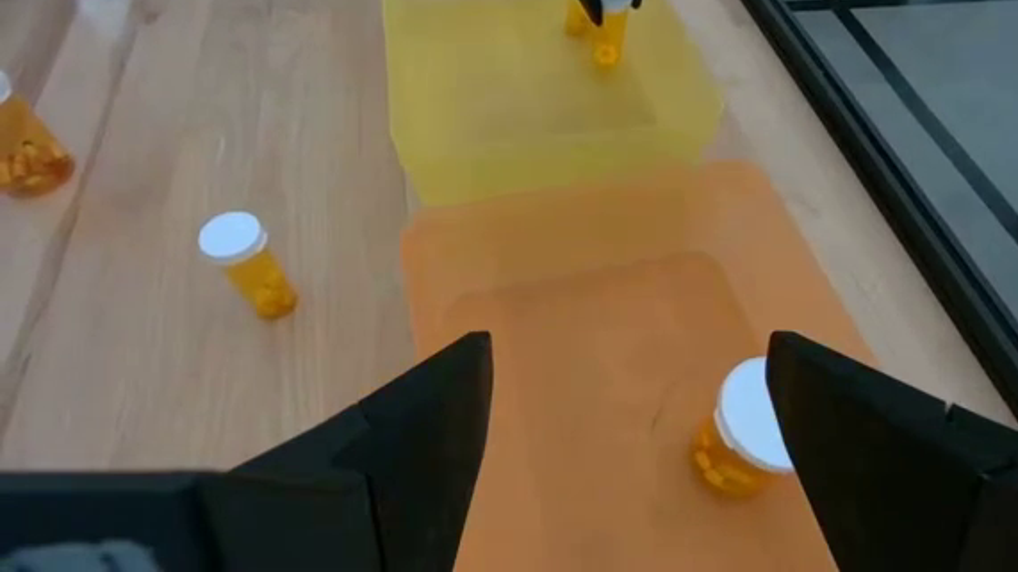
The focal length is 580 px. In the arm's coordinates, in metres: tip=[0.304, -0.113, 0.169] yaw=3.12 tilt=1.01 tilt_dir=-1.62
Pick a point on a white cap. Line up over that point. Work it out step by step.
White cap: at (746, 414)
Where the gripper would land: (573, 544)
Error right in the picture ≈ 0.062 m
Error up in the picture ≈ 0.034 m
Picture right, in the arm's axes = (cos(yaw), sin(yaw)) = (cos(3.12), sin(3.12)) = (-1.000, 0.022)
Picture up, in the arm's axes = (-sin(yaw), cos(yaw)) = (-0.022, -1.000)
Move = error right × picture right + error up × picture up = 0.062 × (-1.000, 0.022) + 0.034 × (-0.022, -1.000) = (-0.063, -0.033) m
Goal = tip + move = (0.304, -0.113) + (-0.063, -0.033) = (0.241, -0.146) m
Distance to move = √((-0.063)² + (-0.033)²) = 0.071 m
Lined up already (within 0.02 m)? 0.071 ≥ 0.02, so no
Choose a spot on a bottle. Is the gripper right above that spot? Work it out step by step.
Bottle: at (38, 164)
Where the gripper would land: (573, 544)
Error right in the picture ≈ -0.313 m
Error up in the picture ≈ 0.187 m
Picture right, in the arm's axes = (cos(yaw), sin(yaw)) = (cos(3.12), sin(3.12)) = (-1.000, 0.022)
Picture up, in the arm's axes = (-sin(yaw), cos(yaw)) = (-0.022, -1.000)
Move = error right × picture right + error up × picture up = -0.313 × (-1.000, 0.022) + 0.187 × (-0.022, -1.000) = (0.309, -0.194) m
Goal = tip + move = (0.304, -0.113) + (0.309, -0.194) = (0.613, -0.307) m
Distance to move = √(0.309² + (-0.194)²) = 0.365 m
Lined up (within 0.02 m)? 0.365 ≥ 0.02, so no
